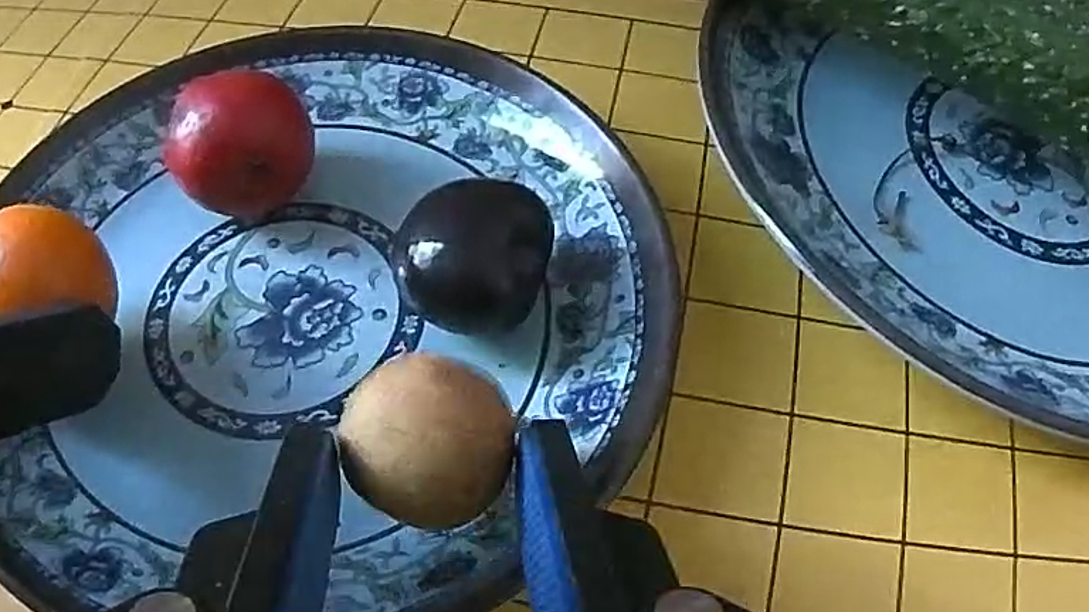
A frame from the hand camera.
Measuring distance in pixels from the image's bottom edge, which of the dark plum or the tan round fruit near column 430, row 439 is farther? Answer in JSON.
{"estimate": "the dark plum"}
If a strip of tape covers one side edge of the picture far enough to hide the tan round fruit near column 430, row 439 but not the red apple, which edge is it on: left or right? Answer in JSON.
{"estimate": "right"}
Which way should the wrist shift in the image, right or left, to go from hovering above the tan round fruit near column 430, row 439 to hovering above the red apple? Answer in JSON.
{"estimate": "left"}
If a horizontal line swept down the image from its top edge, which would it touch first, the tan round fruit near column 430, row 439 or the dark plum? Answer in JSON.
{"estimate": "the dark plum"}
